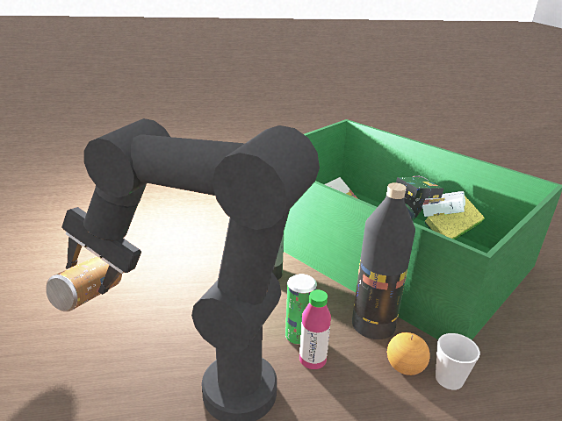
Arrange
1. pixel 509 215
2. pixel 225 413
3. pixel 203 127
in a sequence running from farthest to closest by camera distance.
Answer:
pixel 203 127 → pixel 509 215 → pixel 225 413

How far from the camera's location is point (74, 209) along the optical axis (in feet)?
2.620

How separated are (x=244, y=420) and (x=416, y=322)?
0.402 meters

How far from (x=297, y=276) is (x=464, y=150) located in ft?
3.963

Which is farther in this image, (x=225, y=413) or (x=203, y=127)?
(x=203, y=127)

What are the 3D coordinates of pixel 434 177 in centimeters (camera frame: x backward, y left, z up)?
(-123.8, -40.7, 8.7)

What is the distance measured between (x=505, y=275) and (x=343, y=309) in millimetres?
327

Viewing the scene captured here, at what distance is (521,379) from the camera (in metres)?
0.834

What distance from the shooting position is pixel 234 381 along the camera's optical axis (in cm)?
72.2

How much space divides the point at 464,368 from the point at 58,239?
3.196 feet

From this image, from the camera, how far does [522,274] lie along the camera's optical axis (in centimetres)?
106.6

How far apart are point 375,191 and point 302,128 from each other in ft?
2.175

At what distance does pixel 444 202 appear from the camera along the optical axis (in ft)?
3.466

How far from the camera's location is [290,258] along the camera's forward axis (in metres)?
1.137

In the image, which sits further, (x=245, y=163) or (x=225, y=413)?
(x=225, y=413)

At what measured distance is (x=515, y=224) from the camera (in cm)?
112.8

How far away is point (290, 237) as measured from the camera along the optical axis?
3.688 ft

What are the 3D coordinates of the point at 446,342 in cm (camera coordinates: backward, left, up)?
(-82.4, -29.3, -23.4)

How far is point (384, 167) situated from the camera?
134.0 cm

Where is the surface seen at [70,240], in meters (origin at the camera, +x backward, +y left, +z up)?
(-0.812, 0.366, -0.053)

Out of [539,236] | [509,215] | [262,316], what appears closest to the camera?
[262,316]

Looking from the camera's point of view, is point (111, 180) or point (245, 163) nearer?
point (245, 163)

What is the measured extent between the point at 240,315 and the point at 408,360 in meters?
0.345
